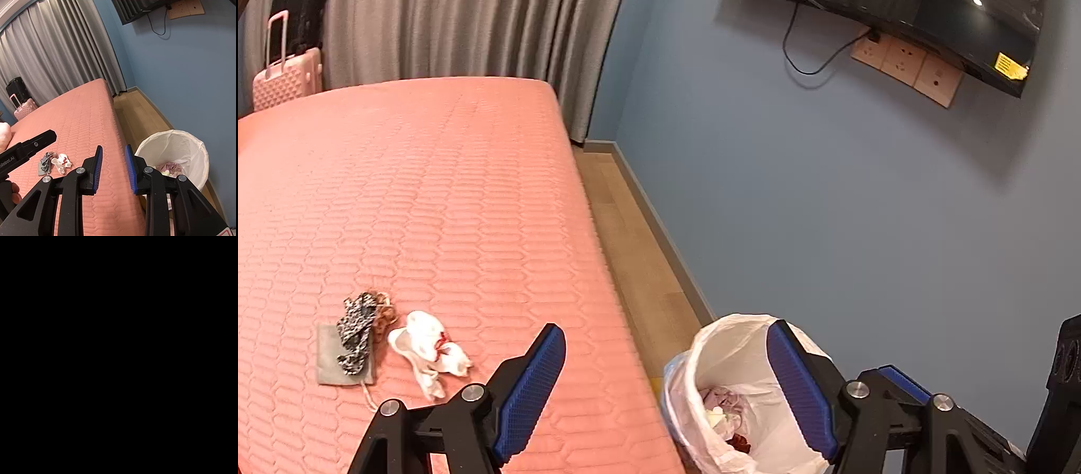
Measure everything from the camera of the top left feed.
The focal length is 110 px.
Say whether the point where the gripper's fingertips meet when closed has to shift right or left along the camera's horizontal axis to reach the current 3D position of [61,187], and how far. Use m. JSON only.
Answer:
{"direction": "left", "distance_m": 0.036}

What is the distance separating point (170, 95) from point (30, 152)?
90.4 cm

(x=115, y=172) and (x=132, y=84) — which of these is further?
(x=132, y=84)

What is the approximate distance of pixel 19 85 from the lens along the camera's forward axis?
50.15 inches

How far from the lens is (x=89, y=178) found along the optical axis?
0.08m

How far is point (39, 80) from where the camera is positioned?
1408 mm

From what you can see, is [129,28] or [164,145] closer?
[164,145]

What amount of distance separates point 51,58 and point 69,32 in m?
0.49

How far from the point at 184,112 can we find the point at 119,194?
678 mm

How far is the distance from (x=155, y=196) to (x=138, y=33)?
3.687ft

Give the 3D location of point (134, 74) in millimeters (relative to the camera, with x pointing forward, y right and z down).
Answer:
(1599, 251, -653)

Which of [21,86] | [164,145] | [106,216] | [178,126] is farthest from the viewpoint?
[21,86]

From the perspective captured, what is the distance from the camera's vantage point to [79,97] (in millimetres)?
945

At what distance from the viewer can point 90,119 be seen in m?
0.61

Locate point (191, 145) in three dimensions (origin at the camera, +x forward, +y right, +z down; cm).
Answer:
(32.2, 25.8, 9.3)

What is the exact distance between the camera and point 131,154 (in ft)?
0.33

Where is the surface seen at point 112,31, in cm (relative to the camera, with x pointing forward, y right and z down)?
(125.9, -5.9, -123.3)

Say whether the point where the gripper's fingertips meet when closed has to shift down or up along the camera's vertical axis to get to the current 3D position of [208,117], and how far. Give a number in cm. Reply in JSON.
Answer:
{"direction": "up", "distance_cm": 4.6}

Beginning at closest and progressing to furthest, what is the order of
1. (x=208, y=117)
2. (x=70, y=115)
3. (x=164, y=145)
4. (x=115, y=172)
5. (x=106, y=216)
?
1. (x=106, y=216)
2. (x=115, y=172)
3. (x=164, y=145)
4. (x=208, y=117)
5. (x=70, y=115)

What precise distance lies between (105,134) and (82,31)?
60.06 inches

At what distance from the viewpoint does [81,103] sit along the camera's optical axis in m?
0.83

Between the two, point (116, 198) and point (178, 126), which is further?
point (178, 126)

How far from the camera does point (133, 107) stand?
1.46 m

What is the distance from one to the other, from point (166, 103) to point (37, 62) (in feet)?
5.99

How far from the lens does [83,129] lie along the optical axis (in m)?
0.56

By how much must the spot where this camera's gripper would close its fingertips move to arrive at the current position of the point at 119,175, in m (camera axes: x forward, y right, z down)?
(0.196, 0.012, 0.141)

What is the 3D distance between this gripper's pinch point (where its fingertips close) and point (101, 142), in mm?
337
